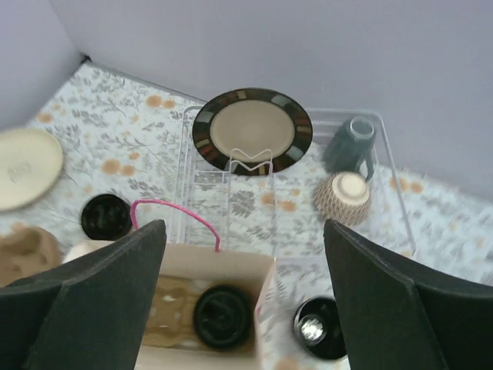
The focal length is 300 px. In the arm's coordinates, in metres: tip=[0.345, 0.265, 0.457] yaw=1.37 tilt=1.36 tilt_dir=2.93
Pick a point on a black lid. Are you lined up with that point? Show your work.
Black lid: at (223, 312)
Where the gripper would land if it went straight down: (239, 307)
Error right in the image ≈ -0.022 m
Error up in the image ≈ -0.007 m
Image right, in the arm's axes = (cos(yaw), sin(yaw)) = (cos(1.37), sin(1.37)) = (0.199, 0.980)
Image up, in the arm's axes = (-sin(yaw), cos(yaw)) = (-0.980, 0.199)
Move = error right × image right + error up × image up = -0.022 × (0.199, 0.980) + (-0.007) × (-0.980, 0.199) = (0.002, -0.023) m
New position = tip + move = (0.345, 0.265) + (0.002, -0.023) = (0.347, 0.242) m
Length of the move = √(0.002² + (-0.023)²) = 0.023 m
Lined up (within 0.02 m)? 0.023 ≥ 0.02, so no
